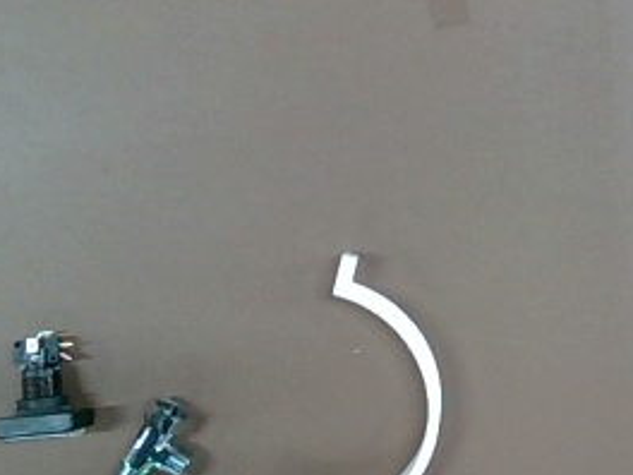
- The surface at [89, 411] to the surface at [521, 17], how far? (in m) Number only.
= 0.367
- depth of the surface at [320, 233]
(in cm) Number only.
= 59.2
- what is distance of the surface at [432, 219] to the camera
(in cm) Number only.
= 57.9
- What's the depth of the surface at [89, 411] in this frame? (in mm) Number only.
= 622
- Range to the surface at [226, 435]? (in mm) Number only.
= 612
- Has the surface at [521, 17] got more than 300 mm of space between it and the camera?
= Yes
